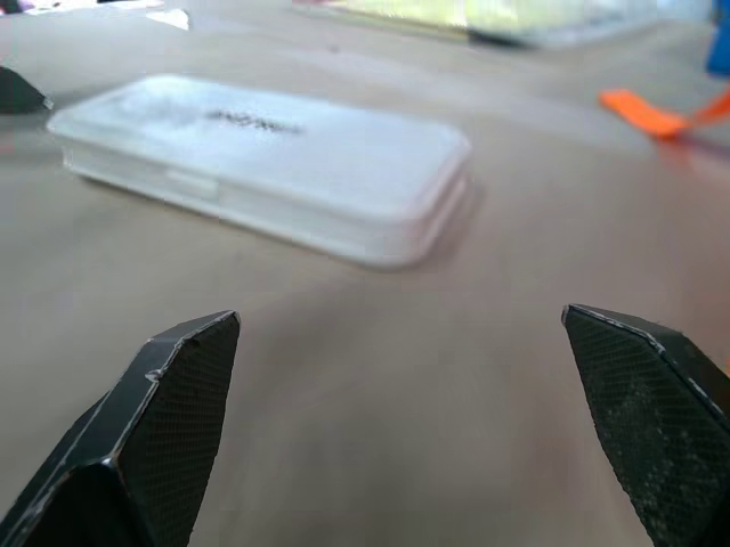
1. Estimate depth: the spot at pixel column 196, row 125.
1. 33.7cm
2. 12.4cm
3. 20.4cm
3. 20.4cm
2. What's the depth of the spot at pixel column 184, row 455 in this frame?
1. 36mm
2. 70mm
2. 70mm
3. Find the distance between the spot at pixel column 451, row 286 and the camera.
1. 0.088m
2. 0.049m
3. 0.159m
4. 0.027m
3. 0.159m
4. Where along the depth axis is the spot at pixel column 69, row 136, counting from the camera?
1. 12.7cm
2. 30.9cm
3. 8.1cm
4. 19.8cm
4. 19.8cm
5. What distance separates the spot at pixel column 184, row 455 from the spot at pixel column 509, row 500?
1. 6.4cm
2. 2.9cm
1. 6.4cm
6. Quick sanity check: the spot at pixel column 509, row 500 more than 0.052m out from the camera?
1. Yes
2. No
1. Yes
